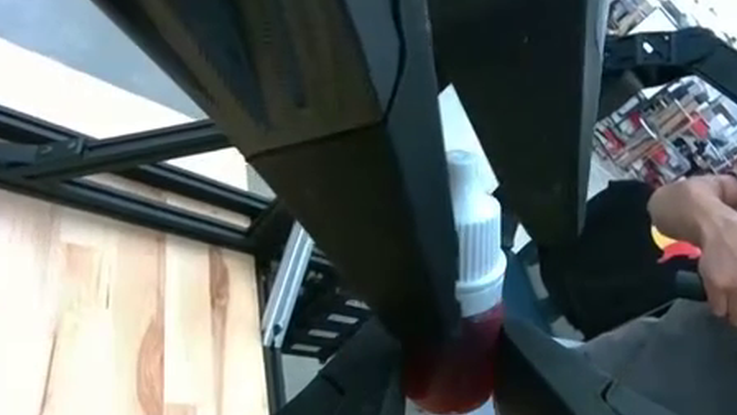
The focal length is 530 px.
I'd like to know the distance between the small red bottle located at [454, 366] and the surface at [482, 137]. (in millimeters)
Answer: 51 millimeters
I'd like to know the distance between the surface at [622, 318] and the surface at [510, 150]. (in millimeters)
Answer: 1842 millimeters
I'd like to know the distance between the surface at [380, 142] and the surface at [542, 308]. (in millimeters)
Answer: 2036 millimeters
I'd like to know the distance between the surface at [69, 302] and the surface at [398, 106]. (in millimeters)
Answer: 449 millimeters
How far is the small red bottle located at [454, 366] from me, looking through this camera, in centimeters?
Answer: 9.0 centimeters
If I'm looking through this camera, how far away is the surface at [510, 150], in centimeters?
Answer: 11.3 centimeters
